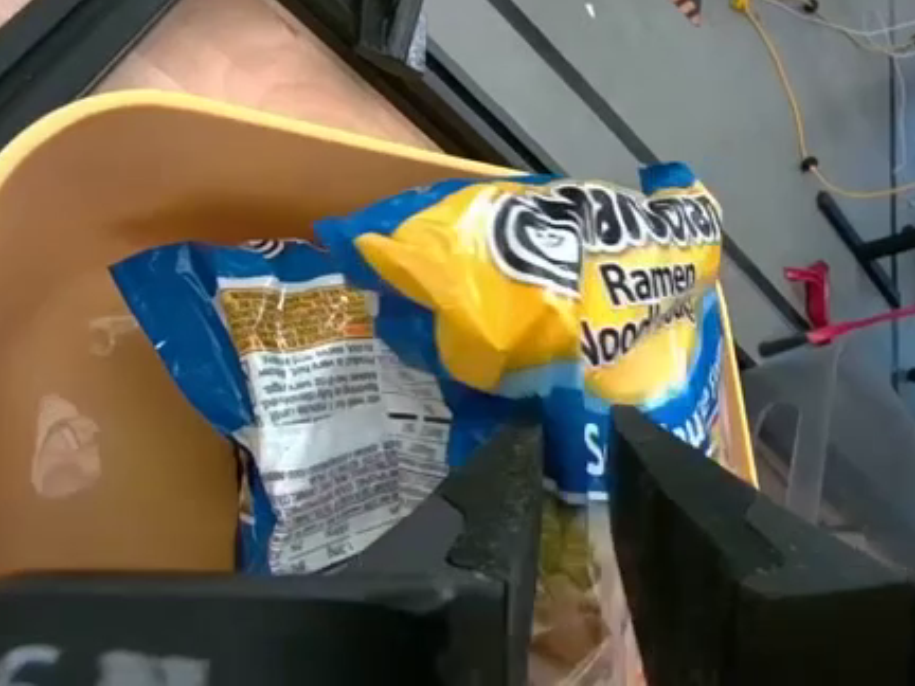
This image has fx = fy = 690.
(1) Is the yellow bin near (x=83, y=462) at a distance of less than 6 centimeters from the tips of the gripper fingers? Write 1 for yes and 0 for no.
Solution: 0
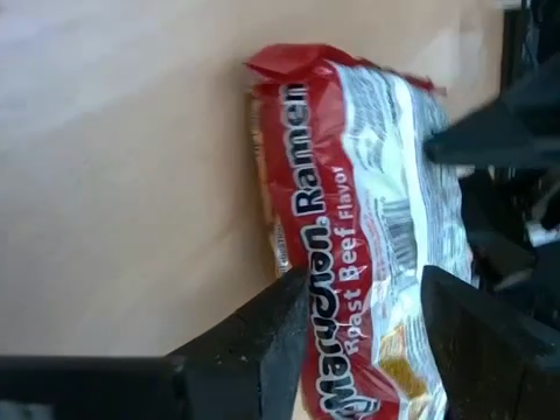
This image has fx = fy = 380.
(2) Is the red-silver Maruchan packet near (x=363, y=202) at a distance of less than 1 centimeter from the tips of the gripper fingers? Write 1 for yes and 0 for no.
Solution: 0
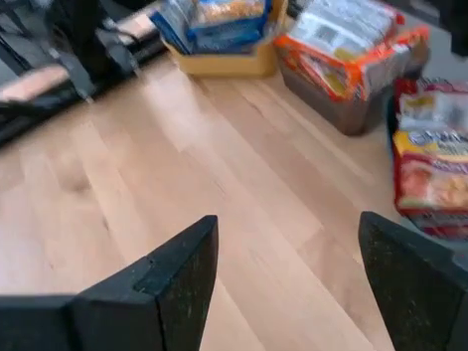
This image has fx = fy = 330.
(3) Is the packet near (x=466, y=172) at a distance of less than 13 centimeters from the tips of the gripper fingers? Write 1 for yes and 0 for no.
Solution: 0
